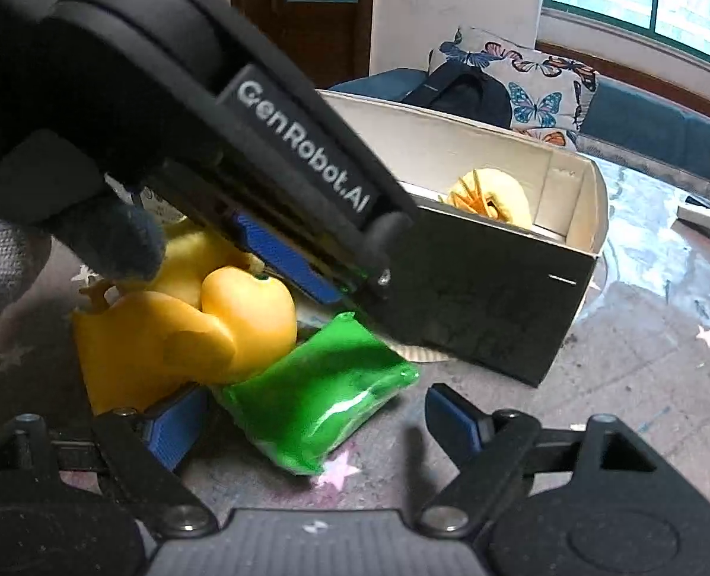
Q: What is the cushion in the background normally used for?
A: It is normally used for comfort or support when sitting or lying on a seat.
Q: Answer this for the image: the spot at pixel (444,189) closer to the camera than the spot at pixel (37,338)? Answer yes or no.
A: no
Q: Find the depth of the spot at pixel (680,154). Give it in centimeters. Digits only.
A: 143.3
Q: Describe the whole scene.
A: Black gripper parts surround a shiny green packet and some yellow-orange objects on a grey surface with star shapes. Behind them is an open box with a dark outside and pale inside, holding another yellow item. Farther back are blue seating, a butterfly-patterned cushion and a window.
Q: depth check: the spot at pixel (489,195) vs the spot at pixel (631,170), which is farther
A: spot at pixel (631,170)
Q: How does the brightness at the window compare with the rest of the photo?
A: The window is very bright, while much of the foreground is darker and shadowed.
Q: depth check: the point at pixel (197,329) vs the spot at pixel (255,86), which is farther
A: point at pixel (197,329)
